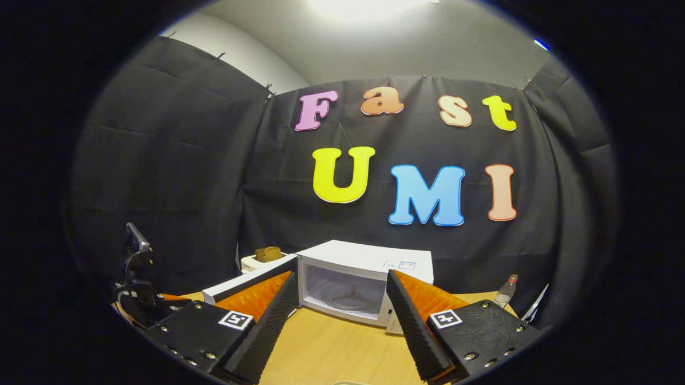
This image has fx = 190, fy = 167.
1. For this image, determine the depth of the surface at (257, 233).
Its depth is about 94.9 cm.
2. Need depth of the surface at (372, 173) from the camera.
About 85.0 cm.
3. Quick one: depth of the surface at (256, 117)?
I'd estimate 115.3 cm.
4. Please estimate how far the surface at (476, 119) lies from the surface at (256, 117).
roughly 142.0 cm
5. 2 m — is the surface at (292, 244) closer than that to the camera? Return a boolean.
true
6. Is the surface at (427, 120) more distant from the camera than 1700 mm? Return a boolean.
false
